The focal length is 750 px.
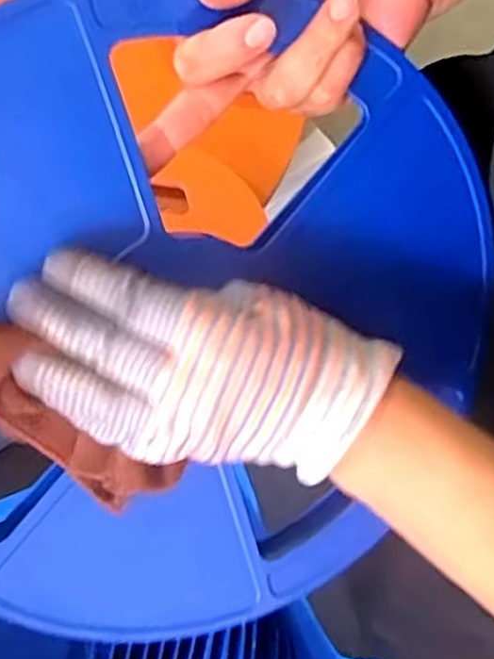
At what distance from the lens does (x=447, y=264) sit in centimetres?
40.7

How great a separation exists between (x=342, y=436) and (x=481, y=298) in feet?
0.46

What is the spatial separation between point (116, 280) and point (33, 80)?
90 millimetres

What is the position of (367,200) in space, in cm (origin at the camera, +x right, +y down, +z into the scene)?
(5.7, -6.2, 38.4)

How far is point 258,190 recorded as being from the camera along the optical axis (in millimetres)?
868

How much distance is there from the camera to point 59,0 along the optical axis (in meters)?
0.31

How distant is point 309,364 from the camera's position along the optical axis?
0.31 m

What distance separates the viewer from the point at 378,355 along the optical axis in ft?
1.09

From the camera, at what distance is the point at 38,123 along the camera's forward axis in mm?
311

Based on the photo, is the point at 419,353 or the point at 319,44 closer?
the point at 319,44

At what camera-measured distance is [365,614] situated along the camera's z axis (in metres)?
0.68

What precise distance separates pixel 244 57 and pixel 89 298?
0.12m

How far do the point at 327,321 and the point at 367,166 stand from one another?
0.09m

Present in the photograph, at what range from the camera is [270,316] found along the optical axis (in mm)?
313

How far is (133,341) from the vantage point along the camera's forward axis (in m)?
0.30

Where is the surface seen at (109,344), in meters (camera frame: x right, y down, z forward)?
(-0.056, 0.006, 0.301)

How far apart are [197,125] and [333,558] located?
23.8 cm

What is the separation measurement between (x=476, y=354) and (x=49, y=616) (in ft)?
0.86

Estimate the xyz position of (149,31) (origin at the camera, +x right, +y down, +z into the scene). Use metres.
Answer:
(-0.042, -0.125, 0.321)
